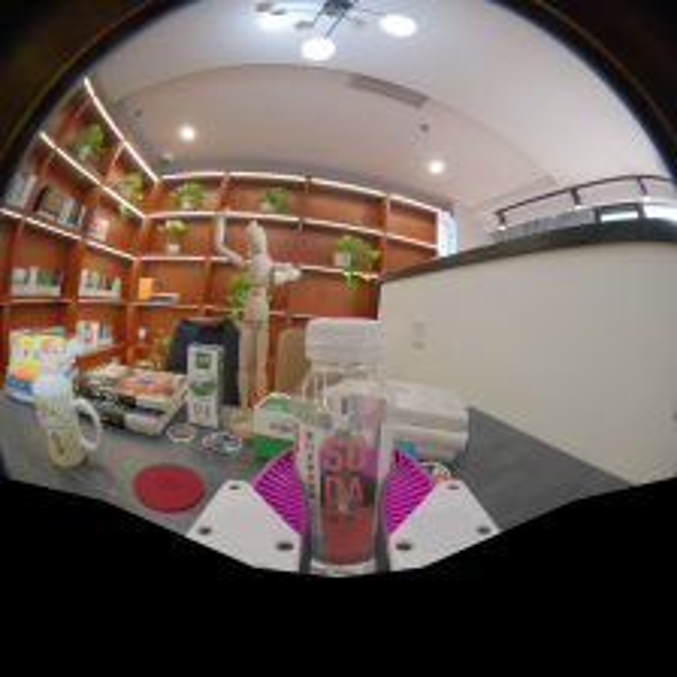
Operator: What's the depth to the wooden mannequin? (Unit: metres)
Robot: 0.371 m.
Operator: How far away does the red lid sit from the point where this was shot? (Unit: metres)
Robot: 0.205 m.
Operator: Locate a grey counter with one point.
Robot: x=515, y=460
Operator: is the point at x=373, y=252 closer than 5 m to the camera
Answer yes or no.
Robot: Yes.
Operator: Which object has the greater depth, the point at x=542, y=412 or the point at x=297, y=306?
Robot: The point at x=297, y=306.
